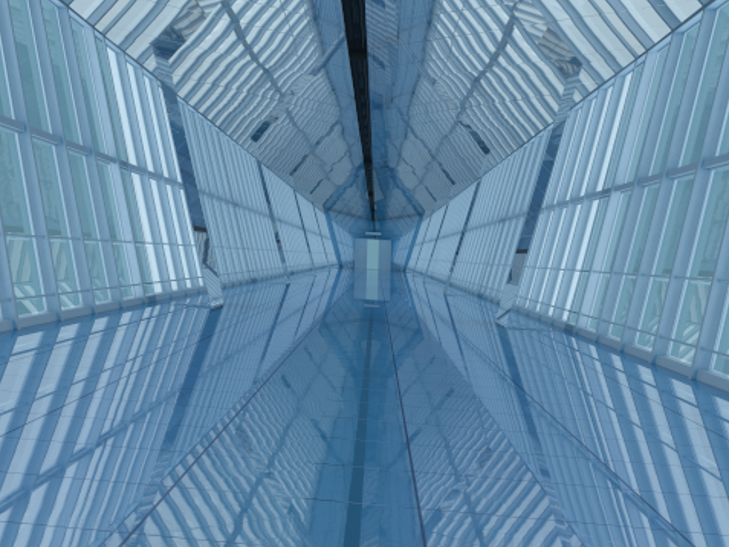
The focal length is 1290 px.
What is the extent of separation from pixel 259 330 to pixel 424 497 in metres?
11.1

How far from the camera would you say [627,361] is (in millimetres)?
16355

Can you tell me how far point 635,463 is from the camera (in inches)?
307

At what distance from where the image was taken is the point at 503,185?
4185cm

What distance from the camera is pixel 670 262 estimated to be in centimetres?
2991

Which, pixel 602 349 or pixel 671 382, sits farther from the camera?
pixel 602 349

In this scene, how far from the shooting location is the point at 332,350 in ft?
48.0

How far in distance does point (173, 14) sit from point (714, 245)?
14.1 metres

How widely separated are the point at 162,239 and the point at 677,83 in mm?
16099

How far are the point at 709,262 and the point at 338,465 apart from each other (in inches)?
879

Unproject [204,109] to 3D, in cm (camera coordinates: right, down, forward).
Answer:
(-419, -409, 3495)

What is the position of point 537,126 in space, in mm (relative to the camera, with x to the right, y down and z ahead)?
(4494, -3708, 34892)

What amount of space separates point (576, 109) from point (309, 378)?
1263 cm

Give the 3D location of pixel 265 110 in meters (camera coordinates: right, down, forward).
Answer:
(-2.24, -3.55, 30.60)

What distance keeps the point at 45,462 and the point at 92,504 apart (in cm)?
95

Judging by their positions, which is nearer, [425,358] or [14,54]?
[425,358]

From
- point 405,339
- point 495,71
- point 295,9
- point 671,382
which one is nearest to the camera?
point 671,382

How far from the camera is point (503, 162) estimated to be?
41.9 m

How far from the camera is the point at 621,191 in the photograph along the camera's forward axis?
72.5 feet

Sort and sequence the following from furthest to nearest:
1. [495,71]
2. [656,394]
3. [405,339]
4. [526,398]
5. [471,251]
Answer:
1. [471,251]
2. [495,71]
3. [405,339]
4. [656,394]
5. [526,398]

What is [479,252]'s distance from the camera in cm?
4188

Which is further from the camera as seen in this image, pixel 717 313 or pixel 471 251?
pixel 471 251

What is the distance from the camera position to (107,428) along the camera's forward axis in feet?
24.7
